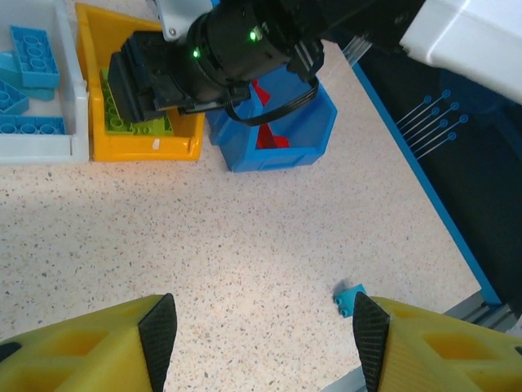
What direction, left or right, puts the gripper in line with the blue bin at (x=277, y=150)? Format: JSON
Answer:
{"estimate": "right"}
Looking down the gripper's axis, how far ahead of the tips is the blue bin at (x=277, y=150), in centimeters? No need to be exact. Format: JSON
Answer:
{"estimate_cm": 35}
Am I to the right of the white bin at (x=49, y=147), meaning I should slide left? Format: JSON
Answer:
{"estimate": true}
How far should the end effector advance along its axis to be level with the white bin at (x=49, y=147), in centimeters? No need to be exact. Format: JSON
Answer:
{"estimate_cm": 21}
